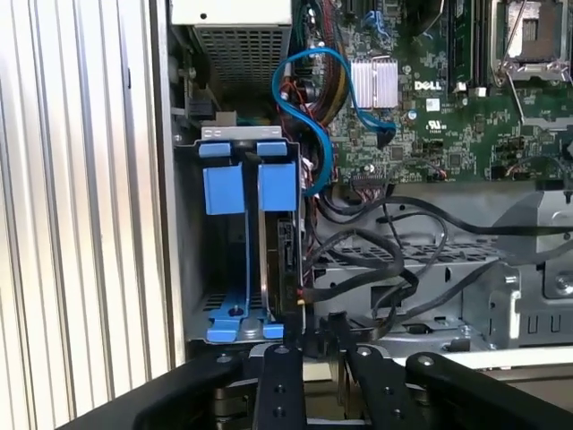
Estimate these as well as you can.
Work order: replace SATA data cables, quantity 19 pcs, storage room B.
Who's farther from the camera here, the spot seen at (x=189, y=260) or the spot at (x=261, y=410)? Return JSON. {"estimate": "spot seen at (x=189, y=260)"}
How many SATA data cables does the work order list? 19 pcs
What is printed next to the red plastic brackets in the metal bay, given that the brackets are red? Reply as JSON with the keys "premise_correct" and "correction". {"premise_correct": false, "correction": "The plastic brackets in the metal bay are blue, not red."}
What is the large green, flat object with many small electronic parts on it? It is a computer motherboard.
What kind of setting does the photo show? It shows the inside of an opened desktop computer case.
